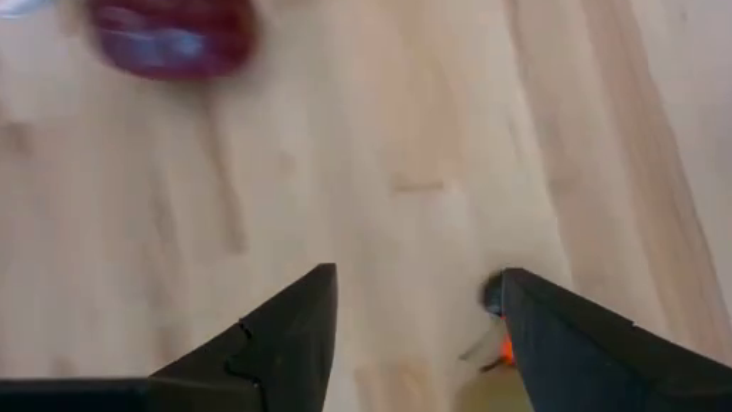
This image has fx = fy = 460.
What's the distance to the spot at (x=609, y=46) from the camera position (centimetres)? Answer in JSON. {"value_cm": 25.5}
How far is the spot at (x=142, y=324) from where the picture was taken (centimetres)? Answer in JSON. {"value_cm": 27.3}
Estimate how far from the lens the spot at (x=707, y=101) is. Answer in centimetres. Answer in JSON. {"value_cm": 25.0}
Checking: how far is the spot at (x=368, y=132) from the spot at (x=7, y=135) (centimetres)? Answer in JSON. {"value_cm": 22.2}
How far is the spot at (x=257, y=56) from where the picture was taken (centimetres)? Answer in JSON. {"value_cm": 27.3}
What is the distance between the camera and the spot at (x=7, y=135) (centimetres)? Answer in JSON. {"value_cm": 28.5}
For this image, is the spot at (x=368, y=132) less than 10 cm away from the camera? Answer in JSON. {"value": false}
